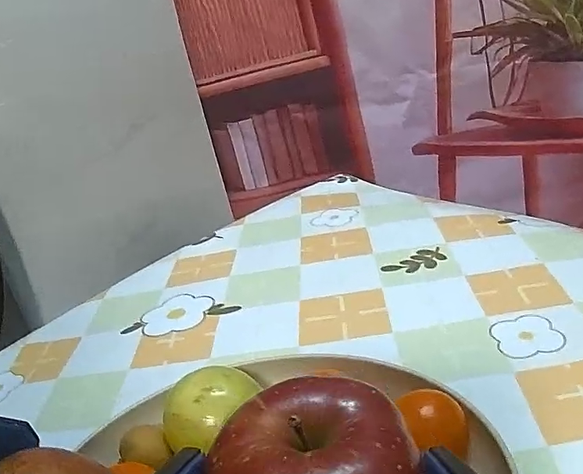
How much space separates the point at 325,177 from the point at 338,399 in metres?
0.686

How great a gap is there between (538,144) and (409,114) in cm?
19.3

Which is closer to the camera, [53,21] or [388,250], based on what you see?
[388,250]

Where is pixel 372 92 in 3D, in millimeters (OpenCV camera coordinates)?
(107, -195, 766)

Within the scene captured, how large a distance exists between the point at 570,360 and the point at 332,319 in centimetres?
14.5

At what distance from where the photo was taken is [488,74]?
748mm

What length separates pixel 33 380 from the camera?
0.364m

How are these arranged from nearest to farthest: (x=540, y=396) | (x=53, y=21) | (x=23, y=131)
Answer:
(x=540, y=396), (x=53, y=21), (x=23, y=131)

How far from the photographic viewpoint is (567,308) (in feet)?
1.005

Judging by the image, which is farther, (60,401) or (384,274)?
(384,274)

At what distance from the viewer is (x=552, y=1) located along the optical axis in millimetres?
694

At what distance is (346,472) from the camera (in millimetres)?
110

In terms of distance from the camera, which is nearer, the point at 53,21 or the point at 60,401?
the point at 60,401

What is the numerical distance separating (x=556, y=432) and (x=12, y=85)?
120.2 cm

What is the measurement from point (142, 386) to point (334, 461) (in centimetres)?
23.9

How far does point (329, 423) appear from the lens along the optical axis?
0.133m

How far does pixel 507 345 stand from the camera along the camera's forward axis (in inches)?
11.40

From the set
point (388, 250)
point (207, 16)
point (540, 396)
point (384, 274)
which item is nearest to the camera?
point (540, 396)

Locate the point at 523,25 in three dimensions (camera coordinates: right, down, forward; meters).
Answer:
(0.307, -0.295, 0.713)

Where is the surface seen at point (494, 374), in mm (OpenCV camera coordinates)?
(100, 66, 271)

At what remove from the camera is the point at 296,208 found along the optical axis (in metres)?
0.558

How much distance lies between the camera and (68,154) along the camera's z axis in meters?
1.160

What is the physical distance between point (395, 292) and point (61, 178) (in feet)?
3.287
